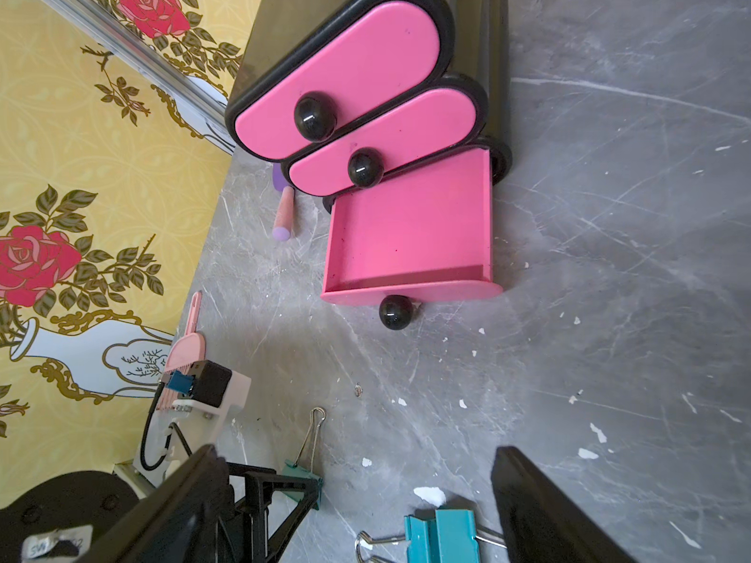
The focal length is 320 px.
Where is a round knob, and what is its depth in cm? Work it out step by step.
Location: (315, 117)
Endpoints: (294, 121), (334, 112)
Size in the image = √((334 - 294)² + (121 - 112)²) = 41 px
Physical size ≈ 2.8 cm
Depth = focal length · physical size / size in the image = 320 · 2.8 / 41 = 21.9 cm
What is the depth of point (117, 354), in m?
0.615
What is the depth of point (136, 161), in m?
0.655
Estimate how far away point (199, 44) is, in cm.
63.5
